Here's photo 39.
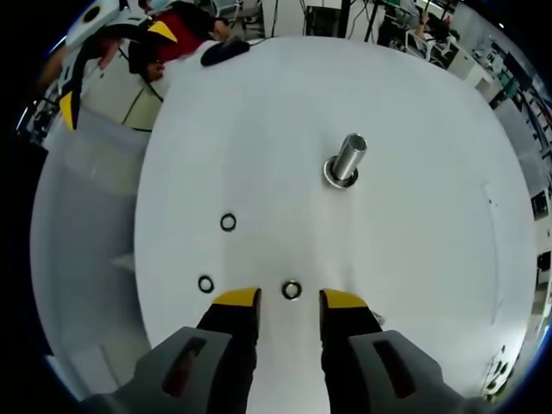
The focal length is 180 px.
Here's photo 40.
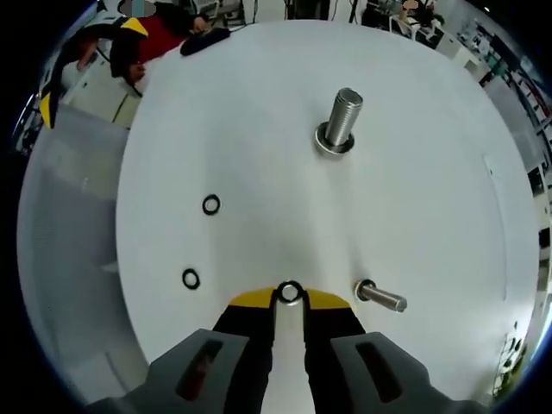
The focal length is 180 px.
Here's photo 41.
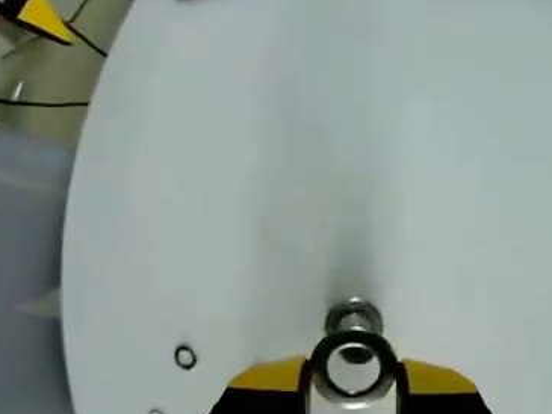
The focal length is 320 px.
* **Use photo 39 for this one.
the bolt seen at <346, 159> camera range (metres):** 0.138
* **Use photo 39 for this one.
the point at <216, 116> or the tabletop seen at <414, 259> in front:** tabletop seen at <414, 259>
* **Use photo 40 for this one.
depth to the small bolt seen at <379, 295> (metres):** 0.095
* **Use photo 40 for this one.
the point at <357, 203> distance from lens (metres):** 0.149
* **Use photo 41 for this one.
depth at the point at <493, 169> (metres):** 0.189
